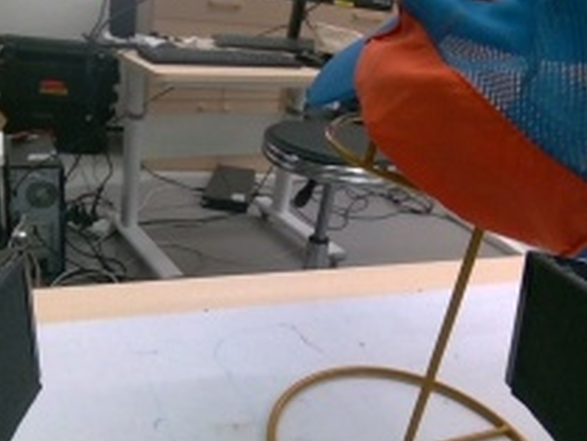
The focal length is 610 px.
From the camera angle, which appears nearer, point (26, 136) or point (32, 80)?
point (26, 136)

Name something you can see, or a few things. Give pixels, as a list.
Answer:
- thin upright stem (439,338)

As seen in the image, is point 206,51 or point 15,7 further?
point 15,7

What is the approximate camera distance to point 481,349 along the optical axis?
1.548ft

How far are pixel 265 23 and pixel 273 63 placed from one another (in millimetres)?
1050

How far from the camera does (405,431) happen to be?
33.9cm

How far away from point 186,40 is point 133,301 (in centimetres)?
141.3

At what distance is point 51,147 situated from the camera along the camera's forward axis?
1754 millimetres

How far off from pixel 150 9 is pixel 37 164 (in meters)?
1.07

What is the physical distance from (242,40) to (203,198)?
684mm

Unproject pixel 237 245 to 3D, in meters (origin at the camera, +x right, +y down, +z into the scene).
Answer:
(-0.199, 0.088, 2.098)

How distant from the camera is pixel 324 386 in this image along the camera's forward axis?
15.51 inches

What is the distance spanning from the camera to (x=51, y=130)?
8.789 ft

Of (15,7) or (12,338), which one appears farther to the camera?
(15,7)

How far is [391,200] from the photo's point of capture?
111.11 inches

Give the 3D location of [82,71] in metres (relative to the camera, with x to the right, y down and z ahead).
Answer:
(-0.920, -0.651, 2.587)

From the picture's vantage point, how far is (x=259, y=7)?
8.480 ft

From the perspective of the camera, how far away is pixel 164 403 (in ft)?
1.15
